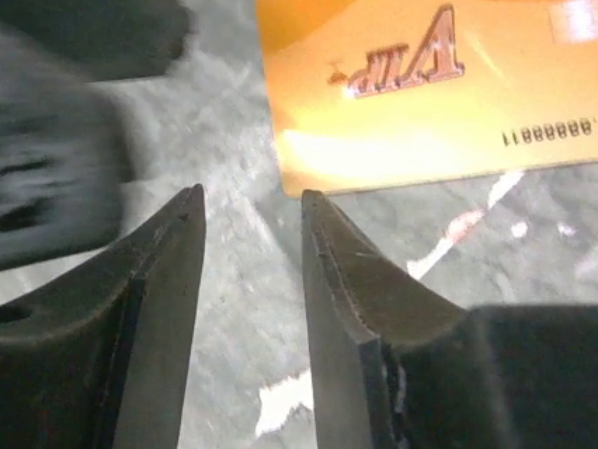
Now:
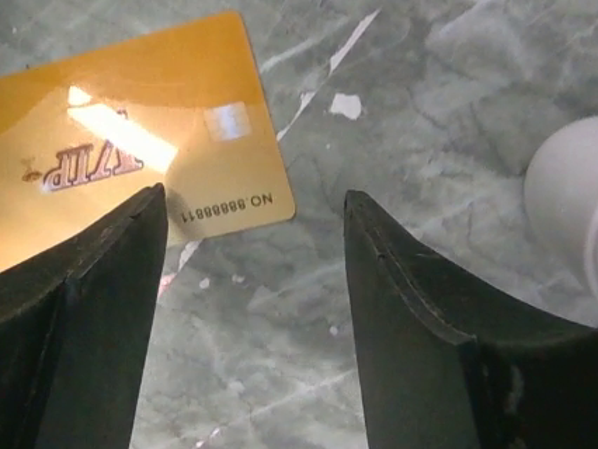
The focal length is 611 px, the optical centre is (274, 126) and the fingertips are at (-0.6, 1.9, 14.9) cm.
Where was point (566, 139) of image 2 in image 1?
out of view
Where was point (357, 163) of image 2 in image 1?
out of view
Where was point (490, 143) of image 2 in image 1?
out of view
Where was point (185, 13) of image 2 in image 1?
out of view
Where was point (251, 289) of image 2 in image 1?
[584, 247]
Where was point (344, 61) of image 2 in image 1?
out of view
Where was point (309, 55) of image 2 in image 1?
out of view
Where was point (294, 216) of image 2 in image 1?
out of view
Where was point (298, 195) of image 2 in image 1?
out of view
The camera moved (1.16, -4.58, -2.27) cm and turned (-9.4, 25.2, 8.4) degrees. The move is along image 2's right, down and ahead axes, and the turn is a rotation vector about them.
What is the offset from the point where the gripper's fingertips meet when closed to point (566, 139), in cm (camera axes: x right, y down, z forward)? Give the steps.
Match in image 1: out of view, so can't triangulate
Estimated depth ≈ 13.0 cm
Right of the camera = (x - centre x) * depth / focal length = (566 - 274) * 13.0 / 611 = 6.2 cm
Down from the camera = (y - centre y) * depth / focal length = (139 - 126) * 13.0 / 611 = 0.3 cm
From the fingertips = (right, down, depth) - fingertips = (6.2, 0.3, 13.0) - (-0.6, 1.9, 14.9) = (6.8, -1.6, -1.9) cm
Between the fingers? no
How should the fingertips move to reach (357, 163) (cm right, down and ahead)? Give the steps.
Match in image 1: out of view, so can't triangulate
Estimated depth ≈ 15.1 cm
Right of the camera = (x - centre x) * depth / focal length = (357 - 274) * 15.1 / 611 = 2.1 cm
Down from the camera = (y - centre y) * depth / focal length = (163 - 126) * 15.1 / 611 = 0.9 cm
From the fingertips = (right, down, depth) - fingertips = (2.1, 0.9, 15.1) - (-0.6, 1.9, 14.9) = (2.7, -1.0, 0.2) cm
Between the fingers? maybe
